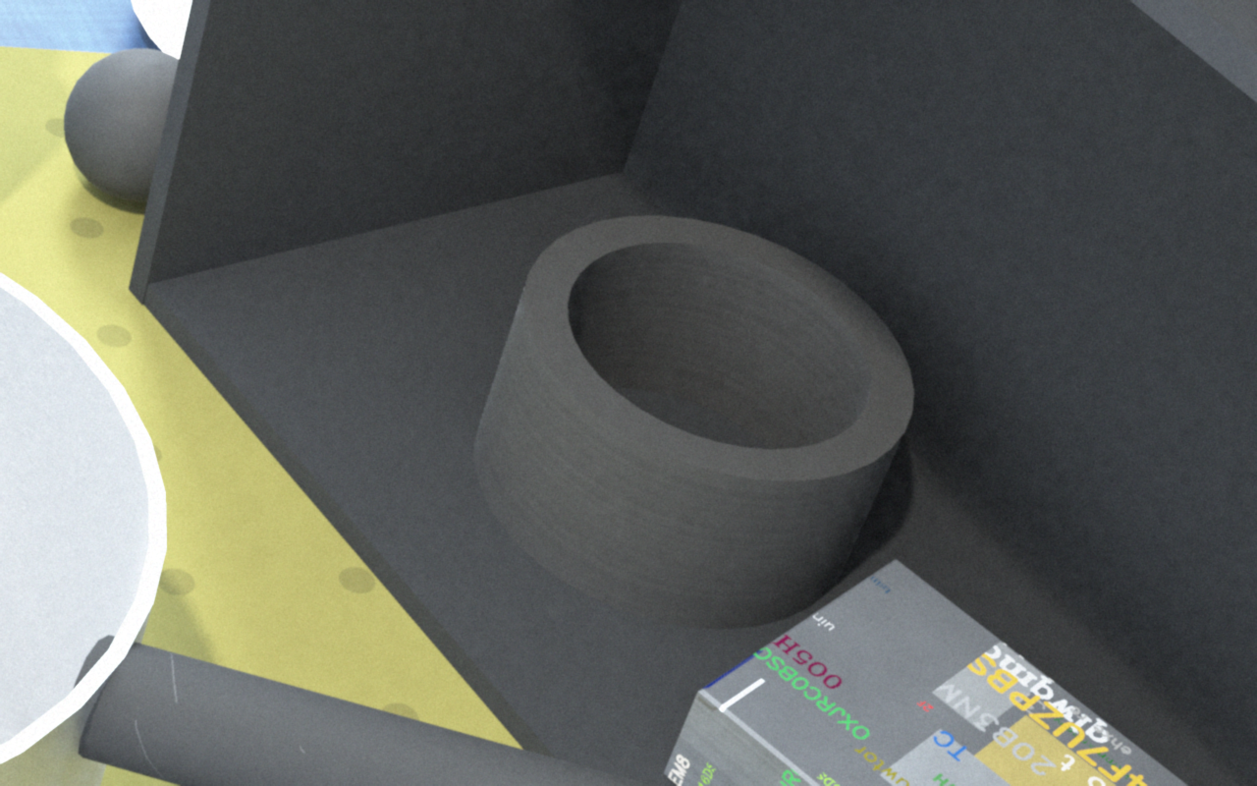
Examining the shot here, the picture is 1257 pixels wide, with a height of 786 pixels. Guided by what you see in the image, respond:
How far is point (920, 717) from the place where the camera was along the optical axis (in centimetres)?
63.7

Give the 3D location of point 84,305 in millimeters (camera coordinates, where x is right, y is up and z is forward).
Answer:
(-136, 22, 720)

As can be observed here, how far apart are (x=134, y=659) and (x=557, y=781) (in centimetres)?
7.8

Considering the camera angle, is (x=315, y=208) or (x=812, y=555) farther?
(x=315, y=208)

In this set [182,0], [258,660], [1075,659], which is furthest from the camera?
[182,0]

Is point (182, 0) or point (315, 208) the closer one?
point (315, 208)

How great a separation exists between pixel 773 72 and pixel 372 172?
110mm

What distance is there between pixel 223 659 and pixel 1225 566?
23.7 cm

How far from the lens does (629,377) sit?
743 mm

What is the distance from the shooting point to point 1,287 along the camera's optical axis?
1.860 ft

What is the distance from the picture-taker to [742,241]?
28.52 inches

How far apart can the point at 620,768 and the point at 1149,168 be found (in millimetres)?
188

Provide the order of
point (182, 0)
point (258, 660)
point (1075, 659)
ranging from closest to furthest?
point (258, 660) → point (1075, 659) → point (182, 0)

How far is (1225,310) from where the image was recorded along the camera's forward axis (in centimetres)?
66.9

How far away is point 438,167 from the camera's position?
0.766 m

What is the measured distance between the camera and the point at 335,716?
0.494 m

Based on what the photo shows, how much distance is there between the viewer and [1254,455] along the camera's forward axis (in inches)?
26.46

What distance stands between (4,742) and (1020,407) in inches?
10.62

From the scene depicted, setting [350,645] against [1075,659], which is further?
[1075,659]

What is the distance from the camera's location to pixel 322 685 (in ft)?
2.109

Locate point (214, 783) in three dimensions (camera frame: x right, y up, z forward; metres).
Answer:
(-0.071, -0.067, 0.496)

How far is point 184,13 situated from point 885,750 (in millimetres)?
318

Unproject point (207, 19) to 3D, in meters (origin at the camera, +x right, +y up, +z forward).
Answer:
(-0.098, 0.087, 0.674)
